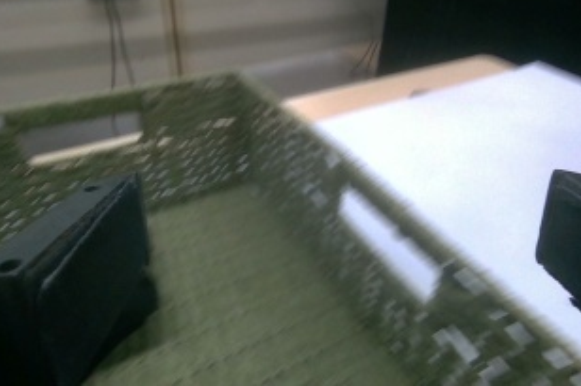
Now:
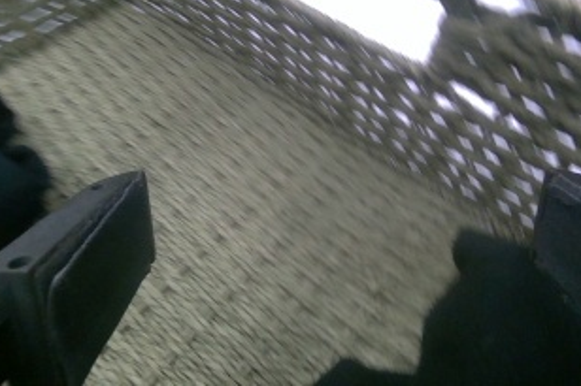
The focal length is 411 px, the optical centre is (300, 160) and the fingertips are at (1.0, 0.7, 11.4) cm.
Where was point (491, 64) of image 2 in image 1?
[466, 327]
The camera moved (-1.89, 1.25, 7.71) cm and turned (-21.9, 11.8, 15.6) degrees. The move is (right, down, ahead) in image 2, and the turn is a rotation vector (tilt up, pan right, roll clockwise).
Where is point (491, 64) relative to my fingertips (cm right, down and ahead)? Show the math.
Same point in image 1: (466, 327)
Lens distortion: small
Corrected for the turn = (466, 327) rotated by (21.9, -11.8, -15.6) degrees = (381, 125)
Shift in x = 381 - 491 = -110 px
Pixels from centre = 381 - 300 = 81 px
Depth = (focal length × move right - pixels from centre × move ahead) / shift = (411 × (-1.89) - 81 × 7.71) / (-110) = (-776.79 - 624.51) / (-110) = -1401.3 / (-110) = 12.7 cm
Right of the camera = (x - centre x) × depth / focal length = (491 - 300) × 12.7 / 411 = 5.9 cm
Down from the camera = (y - centre y) × depth / focal length = (64 - 160) × 12.7 / 411 = -3.0 cm
Offset = (right, down, depth) - fingertips = (5.9, -3.0, 12.7) - (1.0, 0.7, 11.4) = (4.9, -3.7, 1.3) cm
Would the fingertips close on that exact spot? no
